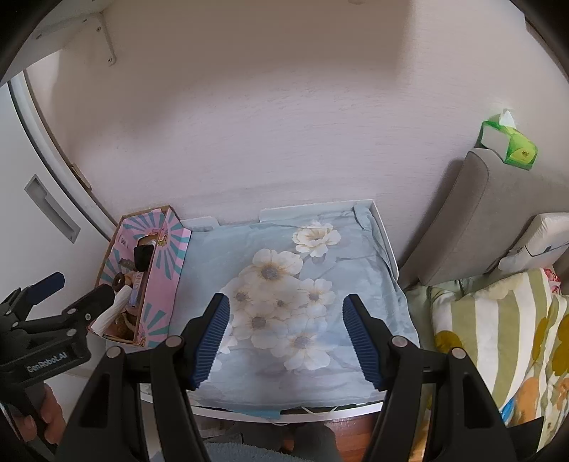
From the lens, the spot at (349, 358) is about 33 cm away.
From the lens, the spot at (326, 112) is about 32 cm away.
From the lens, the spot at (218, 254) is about 48 cm away.
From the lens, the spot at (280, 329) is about 37 cm away.
